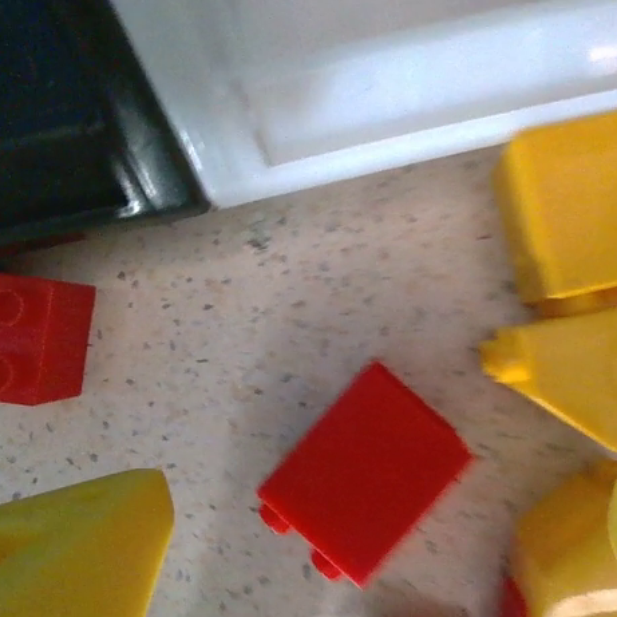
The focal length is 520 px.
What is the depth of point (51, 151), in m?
0.10
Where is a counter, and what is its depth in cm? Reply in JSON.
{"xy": [288, 295], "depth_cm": 14.6}
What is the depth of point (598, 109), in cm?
11.5
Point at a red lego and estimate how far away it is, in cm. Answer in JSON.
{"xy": [366, 469], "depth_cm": 11.3}
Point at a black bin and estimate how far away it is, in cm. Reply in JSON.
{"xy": [34, 121], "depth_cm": 10.1}
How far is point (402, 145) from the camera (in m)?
0.12
